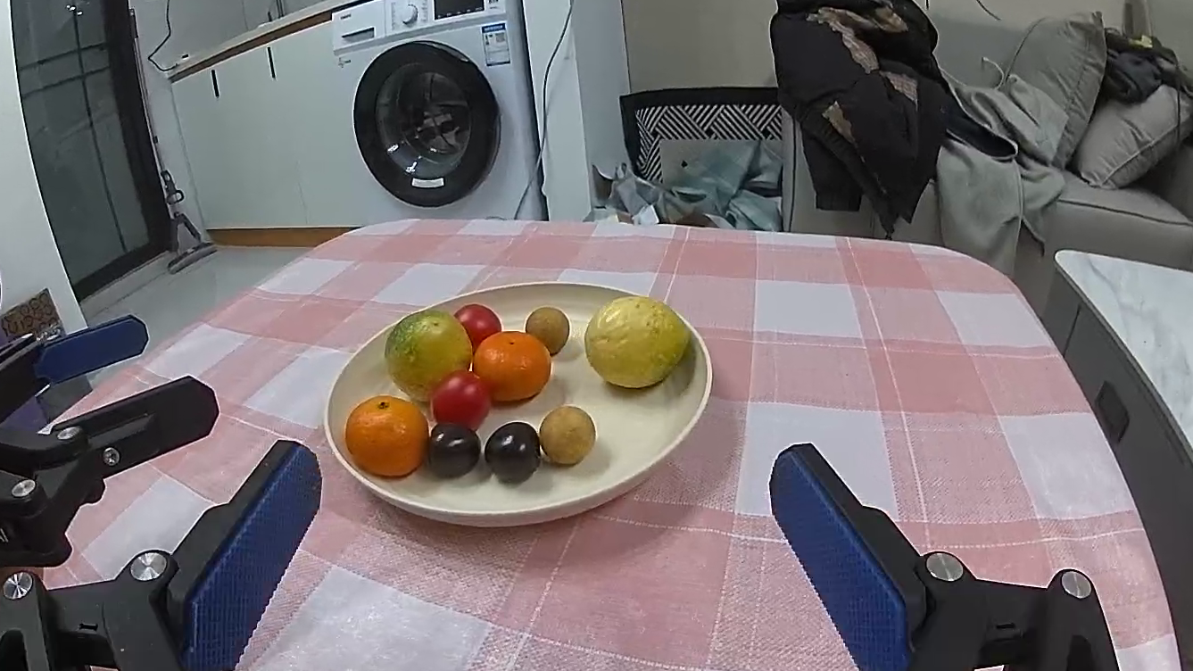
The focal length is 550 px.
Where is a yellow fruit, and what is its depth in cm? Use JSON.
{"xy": [567, 432], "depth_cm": 23.4}
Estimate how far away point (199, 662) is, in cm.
5.3
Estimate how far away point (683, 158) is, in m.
1.769
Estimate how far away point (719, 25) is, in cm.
154.8
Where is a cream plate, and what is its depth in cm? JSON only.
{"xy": [642, 428], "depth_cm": 25.7}
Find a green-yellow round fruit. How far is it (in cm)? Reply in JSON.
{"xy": [636, 340], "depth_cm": 26.5}
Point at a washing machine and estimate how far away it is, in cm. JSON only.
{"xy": [433, 66], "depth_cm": 135.0}
